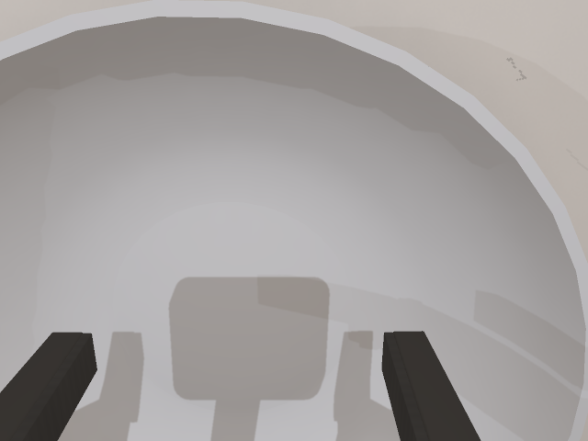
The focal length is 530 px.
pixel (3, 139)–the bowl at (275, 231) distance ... 0.08 meters
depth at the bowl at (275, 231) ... 0.17 meters
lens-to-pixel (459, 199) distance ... 0.14 meters
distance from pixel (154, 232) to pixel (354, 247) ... 0.06 meters
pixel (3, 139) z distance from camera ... 0.13 meters
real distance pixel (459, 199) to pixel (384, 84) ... 0.04 meters
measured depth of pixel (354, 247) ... 0.17 meters
